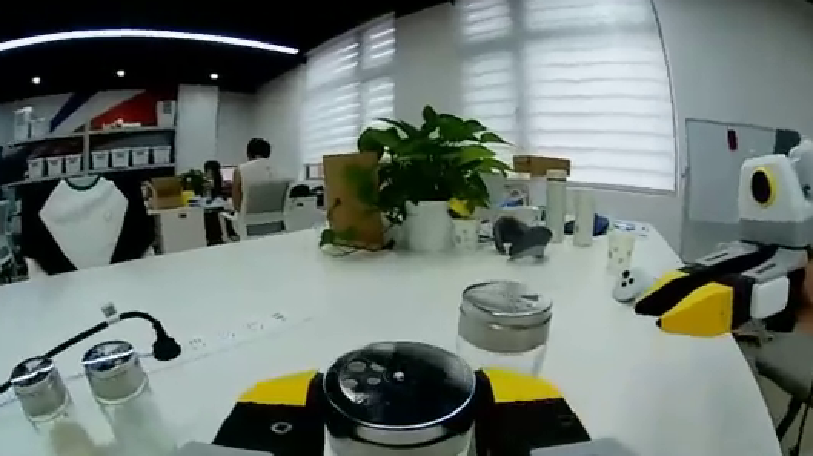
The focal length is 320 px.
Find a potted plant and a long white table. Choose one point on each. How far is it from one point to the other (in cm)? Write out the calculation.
Potted plant: pixel (431, 175), depth: about 75.1 cm
Long white table: pixel (361, 289), depth: about 53.9 cm
Difference across the image: about 26.6 cm
Depth difference = 75.1 - 53.9 = 21.2 cm
Total distance = sqrt(difference across the image^2 + depth difference^2) = sqrt(26.6^2 + 21.2^2) = 34.0 cm
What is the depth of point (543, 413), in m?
0.071
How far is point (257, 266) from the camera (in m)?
0.657
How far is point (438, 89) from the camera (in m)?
2.619
